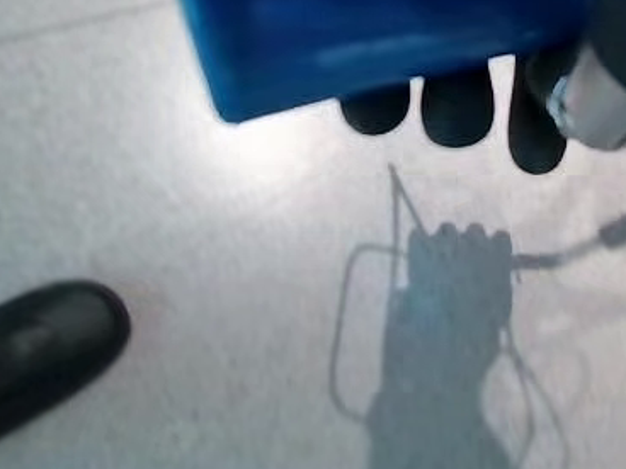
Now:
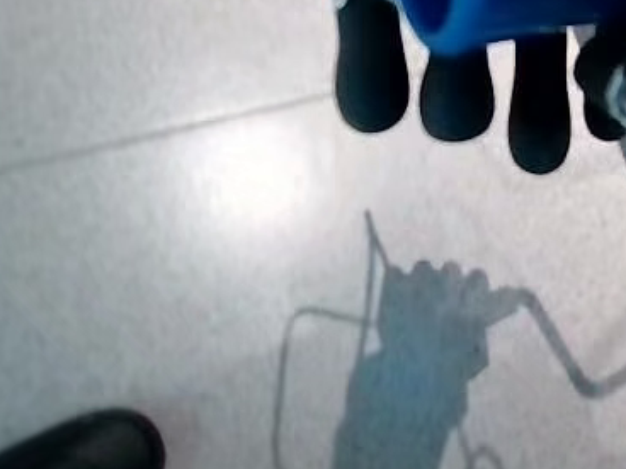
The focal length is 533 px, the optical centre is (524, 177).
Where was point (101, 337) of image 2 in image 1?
[58, 213]
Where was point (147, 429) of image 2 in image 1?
[110, 299]
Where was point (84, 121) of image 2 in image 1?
[23, 4]
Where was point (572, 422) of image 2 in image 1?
[540, 295]
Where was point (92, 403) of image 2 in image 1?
[54, 276]
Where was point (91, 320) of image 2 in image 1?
[46, 197]
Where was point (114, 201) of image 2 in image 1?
[60, 82]
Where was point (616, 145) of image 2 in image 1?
hidden
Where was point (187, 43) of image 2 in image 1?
out of view
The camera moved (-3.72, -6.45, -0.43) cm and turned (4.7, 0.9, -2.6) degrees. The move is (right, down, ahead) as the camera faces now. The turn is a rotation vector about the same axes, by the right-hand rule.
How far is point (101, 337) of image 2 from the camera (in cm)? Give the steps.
Same point in image 1: (58, 213)
Lens distortion: small
With the camera's turn undone = (58, 213) rotated by (-4.7, -0.9, 2.6) degrees = (37, 236)
Disparity in y = 236 - 337 = -101 px
Pixels from centre = 236 - 177 = 59 px
Depth = (focal length * move down - pixels from centre * move ahead) / disparity = (533 * (-6.45) - 59 * (-0.43)) / (-101) = (-3437.85 - (-25.37)) / (-101) = -3412.48 / (-101) = 33.8 cm
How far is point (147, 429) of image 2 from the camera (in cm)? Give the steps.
Same point in image 1: (110, 299)
Lens distortion: small
With the camera's turn undone = (110, 299) rotated by (-4.7, -0.9, 2.6) degrees = (81, 328)
Disparity in y = 328 - 429 = -101 px
Pixels from centre = 328 - 177 = 151 px
Depth = (focal length * move down - pixels from centre * move ahead) / disparity = (533 * (-6.45) - 151 * (-0.43)) / (-101) = (-3437.85 - (-64.93)) / (-101) = -3372.92 / (-101) = 33.4 cm
